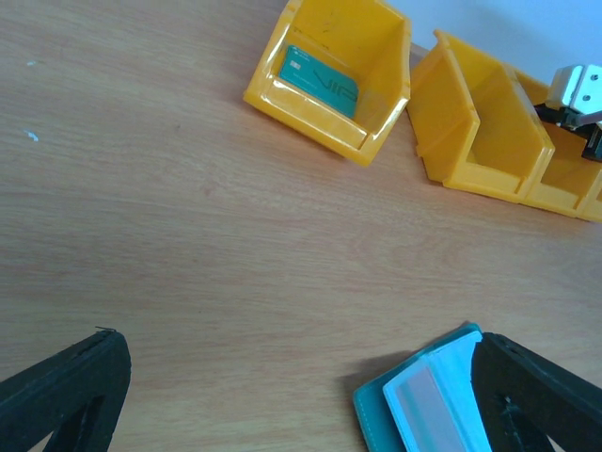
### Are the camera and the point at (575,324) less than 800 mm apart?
Yes

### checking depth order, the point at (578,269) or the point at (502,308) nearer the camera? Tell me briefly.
Closer: the point at (502,308)

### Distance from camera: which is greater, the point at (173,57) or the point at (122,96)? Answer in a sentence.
The more distant is the point at (173,57).

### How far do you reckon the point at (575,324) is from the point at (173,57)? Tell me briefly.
About 490 mm, straight-line.

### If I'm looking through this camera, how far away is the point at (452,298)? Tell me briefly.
Around 330 mm.

